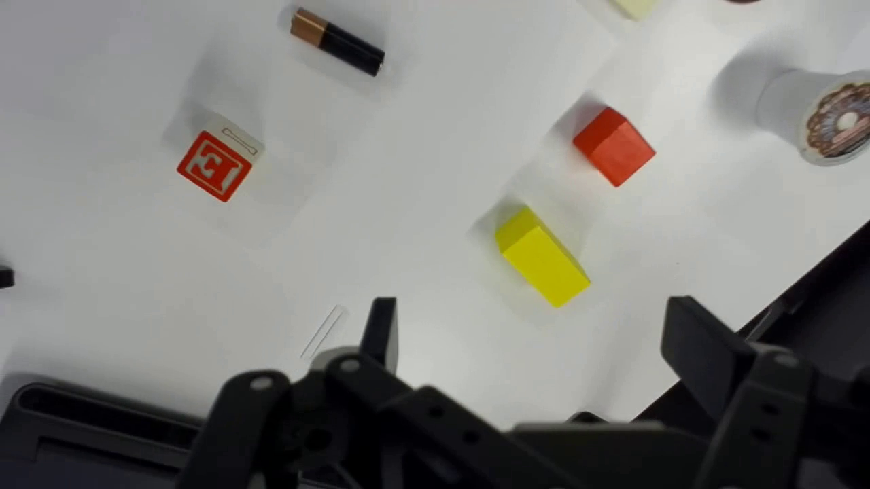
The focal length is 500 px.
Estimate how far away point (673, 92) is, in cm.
28.8
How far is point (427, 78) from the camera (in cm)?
27.4
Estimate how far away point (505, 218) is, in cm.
32.1
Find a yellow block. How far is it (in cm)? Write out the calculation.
Position in the image: (544, 260)
Edge pixels: (507, 222), (573, 297)
Span in pixels = sqrt((573 - 507)**2 + (297 - 222)**2) = 100 px
Physical span ~ 6.7 cm
Depth = focal length * physical span / span in pixels = 500 * 6.7 / 100 = 33.5 cm
